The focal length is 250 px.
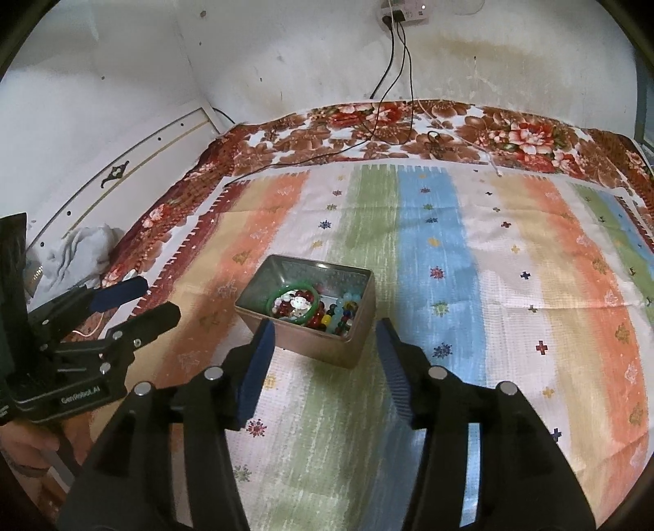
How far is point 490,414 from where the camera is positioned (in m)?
0.056

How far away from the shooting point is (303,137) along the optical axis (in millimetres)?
802

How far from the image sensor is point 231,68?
835 mm

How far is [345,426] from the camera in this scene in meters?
0.219

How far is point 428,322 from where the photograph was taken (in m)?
0.284

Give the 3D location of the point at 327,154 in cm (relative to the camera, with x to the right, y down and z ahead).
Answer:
(0.0, -32.7, 69.5)

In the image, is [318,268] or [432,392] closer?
[432,392]

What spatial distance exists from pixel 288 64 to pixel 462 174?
83.5 cm

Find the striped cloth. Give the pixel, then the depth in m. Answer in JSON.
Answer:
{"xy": [491, 286], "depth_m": 0.289}

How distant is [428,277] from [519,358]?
16.8 centimetres

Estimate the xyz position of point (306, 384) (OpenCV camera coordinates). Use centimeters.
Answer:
(-2.4, 13.6, 26.0)

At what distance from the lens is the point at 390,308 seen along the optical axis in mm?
312

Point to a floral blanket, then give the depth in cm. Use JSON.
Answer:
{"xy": [511, 131], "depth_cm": 56.5}

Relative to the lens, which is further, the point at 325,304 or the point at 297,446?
the point at 325,304

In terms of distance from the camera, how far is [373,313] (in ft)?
0.984

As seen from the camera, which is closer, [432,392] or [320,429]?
[432,392]

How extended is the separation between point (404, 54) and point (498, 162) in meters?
0.539

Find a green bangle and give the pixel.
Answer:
[273,300]

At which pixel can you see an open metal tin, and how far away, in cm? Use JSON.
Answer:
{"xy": [323, 347], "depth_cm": 24.6}

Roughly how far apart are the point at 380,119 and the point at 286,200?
527 millimetres

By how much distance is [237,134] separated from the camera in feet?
3.067
